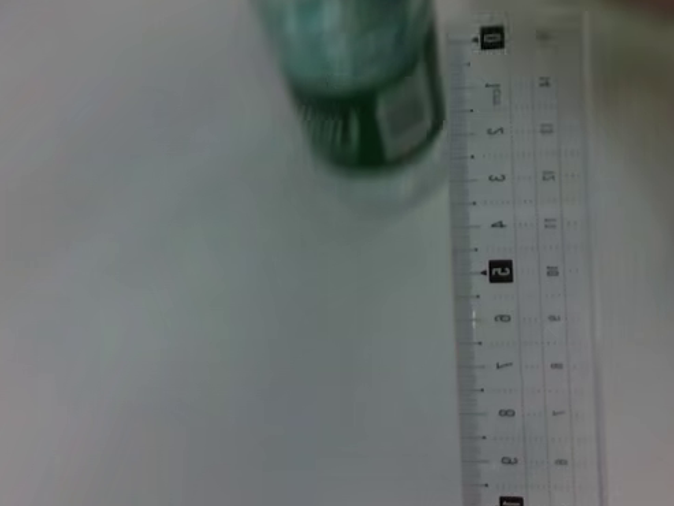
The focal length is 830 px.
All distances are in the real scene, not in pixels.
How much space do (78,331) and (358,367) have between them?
0.121m

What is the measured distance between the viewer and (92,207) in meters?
0.376

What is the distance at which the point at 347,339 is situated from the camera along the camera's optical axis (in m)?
0.322

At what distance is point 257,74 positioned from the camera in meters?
0.391

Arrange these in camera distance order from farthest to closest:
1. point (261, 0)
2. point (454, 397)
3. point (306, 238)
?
point (306, 238)
point (454, 397)
point (261, 0)

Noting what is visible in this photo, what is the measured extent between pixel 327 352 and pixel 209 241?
7.5cm

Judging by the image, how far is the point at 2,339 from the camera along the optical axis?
13.93 inches

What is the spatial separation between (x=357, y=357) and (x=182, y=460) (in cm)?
7.6

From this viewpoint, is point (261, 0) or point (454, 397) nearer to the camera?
point (261, 0)

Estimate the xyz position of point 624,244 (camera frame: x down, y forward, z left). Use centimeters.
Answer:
(-0.3, 31.8, -10.9)

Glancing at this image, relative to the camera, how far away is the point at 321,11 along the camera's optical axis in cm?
25.3

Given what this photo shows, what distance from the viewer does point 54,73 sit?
422mm

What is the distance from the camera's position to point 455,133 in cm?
35.4

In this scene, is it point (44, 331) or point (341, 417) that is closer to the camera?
point (341, 417)

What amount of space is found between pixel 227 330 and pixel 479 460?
0.111 m

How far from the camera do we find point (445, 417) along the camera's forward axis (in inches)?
11.85

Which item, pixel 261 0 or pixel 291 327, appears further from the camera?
pixel 291 327

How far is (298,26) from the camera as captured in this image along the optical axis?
0.850 feet

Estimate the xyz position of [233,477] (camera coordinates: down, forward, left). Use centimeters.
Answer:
(8.2, 30.7, 3.8)

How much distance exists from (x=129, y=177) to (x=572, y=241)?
7.77 inches

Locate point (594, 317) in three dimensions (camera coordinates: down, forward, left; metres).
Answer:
(0.024, 0.307, -0.094)

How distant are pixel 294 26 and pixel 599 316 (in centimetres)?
15.2

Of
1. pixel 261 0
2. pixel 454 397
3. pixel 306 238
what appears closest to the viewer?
pixel 261 0
